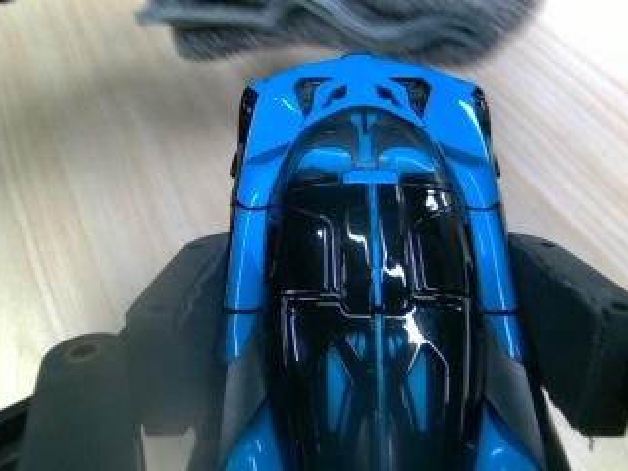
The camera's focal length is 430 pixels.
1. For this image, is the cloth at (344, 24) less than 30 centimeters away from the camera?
Yes.
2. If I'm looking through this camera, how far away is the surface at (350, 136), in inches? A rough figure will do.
4 inches.
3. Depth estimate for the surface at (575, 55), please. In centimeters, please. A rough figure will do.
22 centimeters.
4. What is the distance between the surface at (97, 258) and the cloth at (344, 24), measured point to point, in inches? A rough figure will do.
6 inches.
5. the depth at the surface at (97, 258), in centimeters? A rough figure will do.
19 centimeters.
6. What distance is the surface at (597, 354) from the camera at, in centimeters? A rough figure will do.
6 centimeters.
